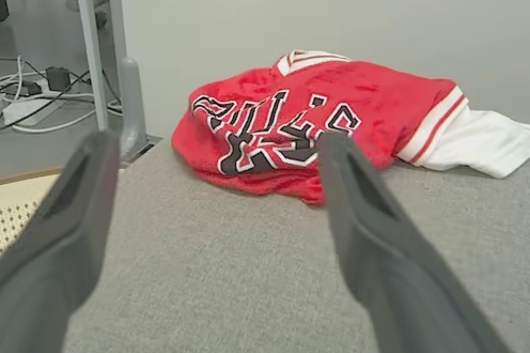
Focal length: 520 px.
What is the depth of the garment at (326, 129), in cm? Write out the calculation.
Physical size ~ 25.9 cm
Endpoints: (188, 104), (519, 165)
Apparent size = sqrt((519 - 188)**2 + (165 - 104)**2) = 337 px
Depth = focal length * physical size / apparent size = 520 * 25.9 / 337 = 40.0 cm
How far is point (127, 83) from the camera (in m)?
1.086
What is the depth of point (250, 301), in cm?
28.6
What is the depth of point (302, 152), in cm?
37.3
